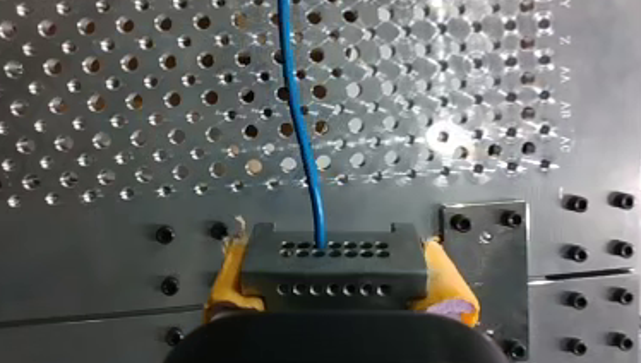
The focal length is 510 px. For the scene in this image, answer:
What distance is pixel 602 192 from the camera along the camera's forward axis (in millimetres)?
310

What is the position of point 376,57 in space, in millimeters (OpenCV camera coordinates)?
(31, -69, 288)

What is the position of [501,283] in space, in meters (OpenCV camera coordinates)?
(0.108, 0.061, 0.307)

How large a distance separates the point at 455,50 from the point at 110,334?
0.26 meters

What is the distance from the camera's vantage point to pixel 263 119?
28.8 centimetres

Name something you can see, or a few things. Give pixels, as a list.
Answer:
- grey connector (333, 254)
- cable (304, 139)

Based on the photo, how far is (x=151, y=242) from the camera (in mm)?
293

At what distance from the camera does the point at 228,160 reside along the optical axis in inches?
11.40

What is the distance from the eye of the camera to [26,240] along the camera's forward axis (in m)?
0.29

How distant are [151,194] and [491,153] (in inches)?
7.74

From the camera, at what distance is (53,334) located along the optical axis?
0.29 meters

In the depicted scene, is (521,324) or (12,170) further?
(521,324)

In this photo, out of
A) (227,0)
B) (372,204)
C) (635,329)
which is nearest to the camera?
(227,0)

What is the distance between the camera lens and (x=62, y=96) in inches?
10.96

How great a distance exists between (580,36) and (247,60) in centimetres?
19.0

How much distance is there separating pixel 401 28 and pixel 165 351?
229 millimetres

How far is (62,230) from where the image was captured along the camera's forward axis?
11.33 inches

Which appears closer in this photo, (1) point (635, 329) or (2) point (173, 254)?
(2) point (173, 254)
